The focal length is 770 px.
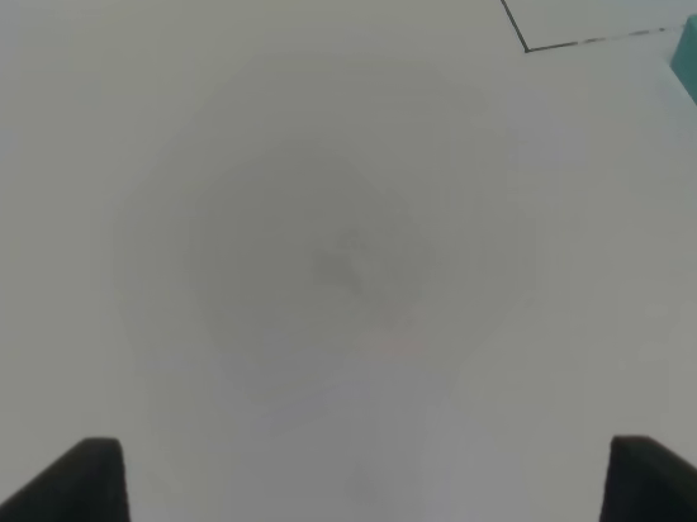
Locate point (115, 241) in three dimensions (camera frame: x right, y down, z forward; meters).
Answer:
(-0.133, -0.011, 0.442)

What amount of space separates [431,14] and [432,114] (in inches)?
3.86

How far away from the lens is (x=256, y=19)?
0.552 meters

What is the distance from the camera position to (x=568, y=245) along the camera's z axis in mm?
426

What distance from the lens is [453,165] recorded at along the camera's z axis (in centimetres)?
46.4

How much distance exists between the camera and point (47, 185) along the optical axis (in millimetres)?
470

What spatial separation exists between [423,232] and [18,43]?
32.8cm

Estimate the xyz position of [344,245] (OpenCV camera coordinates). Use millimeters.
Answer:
(-3, -9, 433)

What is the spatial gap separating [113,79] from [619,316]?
355mm

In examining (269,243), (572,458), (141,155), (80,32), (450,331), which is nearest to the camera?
(572,458)

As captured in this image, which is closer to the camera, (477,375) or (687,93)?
(477,375)

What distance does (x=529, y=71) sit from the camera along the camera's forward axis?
1.665ft

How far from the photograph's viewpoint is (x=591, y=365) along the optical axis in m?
0.383

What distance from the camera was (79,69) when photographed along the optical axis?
1.739ft

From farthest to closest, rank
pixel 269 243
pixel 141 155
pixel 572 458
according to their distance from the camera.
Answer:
pixel 141 155
pixel 269 243
pixel 572 458

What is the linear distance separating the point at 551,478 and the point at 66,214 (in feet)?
1.002

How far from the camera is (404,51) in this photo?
1.722ft

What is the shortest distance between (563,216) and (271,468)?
0.701 ft

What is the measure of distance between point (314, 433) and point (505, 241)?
0.152 meters

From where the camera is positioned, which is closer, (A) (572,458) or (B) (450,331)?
(A) (572,458)

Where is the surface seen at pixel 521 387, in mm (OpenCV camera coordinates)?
(85, 62, 378)

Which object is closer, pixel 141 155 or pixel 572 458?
pixel 572 458

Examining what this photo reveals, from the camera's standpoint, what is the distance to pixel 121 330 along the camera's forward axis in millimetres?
407
